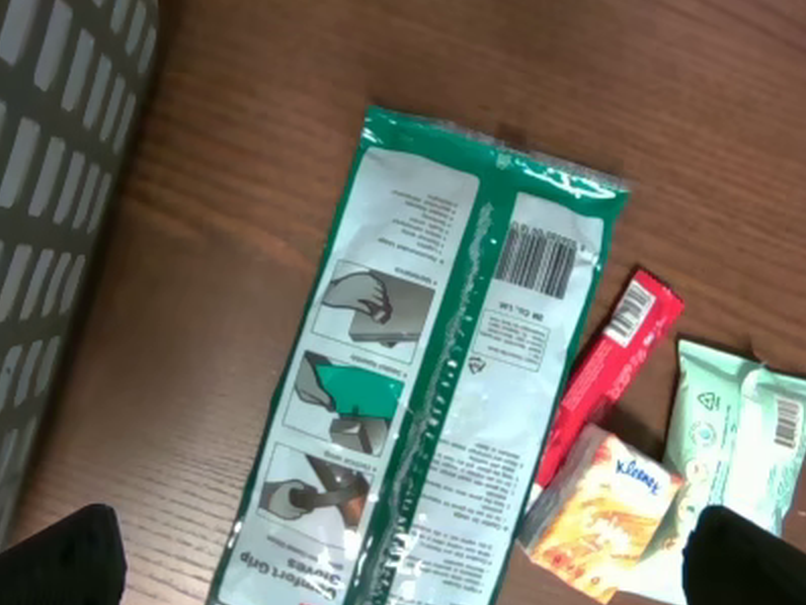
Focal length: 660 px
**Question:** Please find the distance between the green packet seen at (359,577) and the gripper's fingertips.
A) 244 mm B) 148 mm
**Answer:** A) 244 mm

